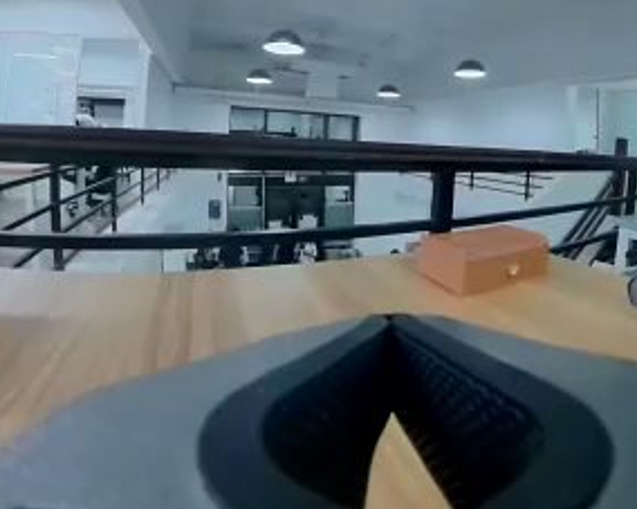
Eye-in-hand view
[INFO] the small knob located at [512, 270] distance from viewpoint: 0.59m
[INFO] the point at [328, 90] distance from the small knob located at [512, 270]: 6.45m
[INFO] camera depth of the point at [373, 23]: 4.89m
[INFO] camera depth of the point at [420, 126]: 6.45m
